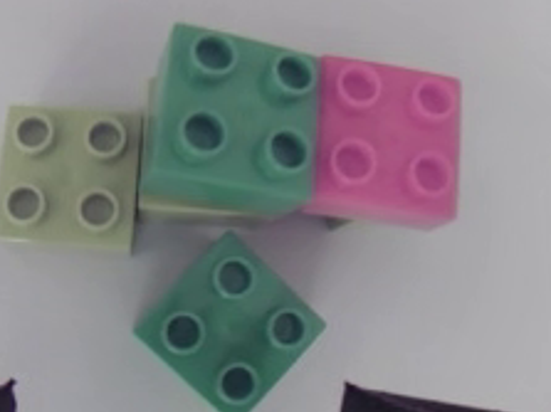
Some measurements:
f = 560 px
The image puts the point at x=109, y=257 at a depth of 13.4cm.
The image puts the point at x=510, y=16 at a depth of 18.3cm.
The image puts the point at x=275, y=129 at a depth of 10.2cm.
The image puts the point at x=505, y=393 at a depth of 15.6cm.
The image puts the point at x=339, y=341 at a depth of 14.5cm.
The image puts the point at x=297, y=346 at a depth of 11.9cm.
